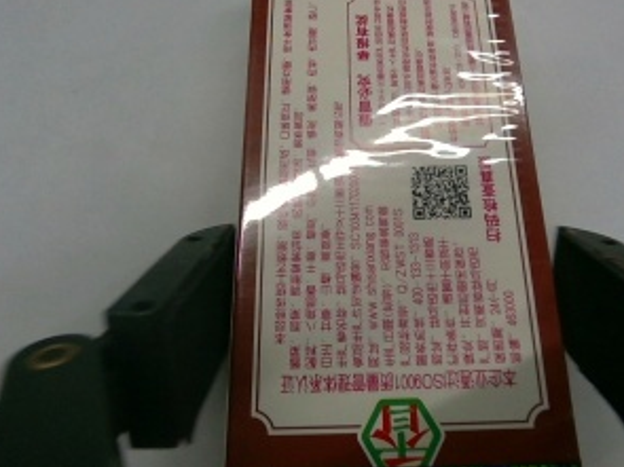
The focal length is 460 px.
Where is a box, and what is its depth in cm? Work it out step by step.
Pixel: (394, 237)
Edges: (242, 228), (544, 228)
Span in pixels = 544 - 242 = 302 px
True span ~ 5.4 cm
Distance = focal length * true span / span in pixels = 460 * 5.4 / 302 = 8.2 cm
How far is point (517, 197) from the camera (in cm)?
8.8
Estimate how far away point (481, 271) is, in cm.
8.4
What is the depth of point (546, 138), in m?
0.119
